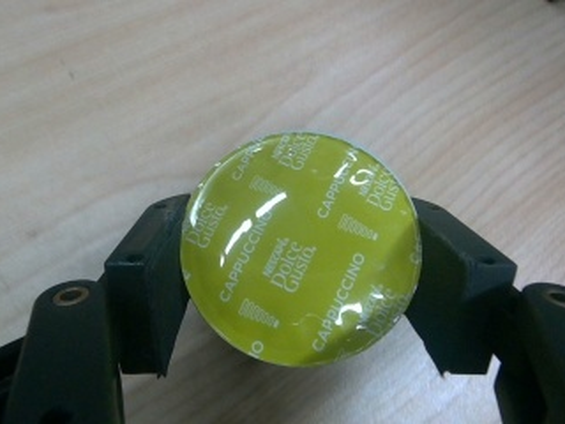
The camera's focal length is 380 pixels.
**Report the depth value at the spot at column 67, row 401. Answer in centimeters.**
approximately 4.5 cm

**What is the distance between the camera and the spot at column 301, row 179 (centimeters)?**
approximately 7.8 cm

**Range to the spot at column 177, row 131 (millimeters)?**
approximately 151 mm

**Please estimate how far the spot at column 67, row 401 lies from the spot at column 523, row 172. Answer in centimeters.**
approximately 17.1 cm

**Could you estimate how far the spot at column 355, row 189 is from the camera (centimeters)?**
approximately 7.8 cm

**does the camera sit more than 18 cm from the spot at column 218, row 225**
no

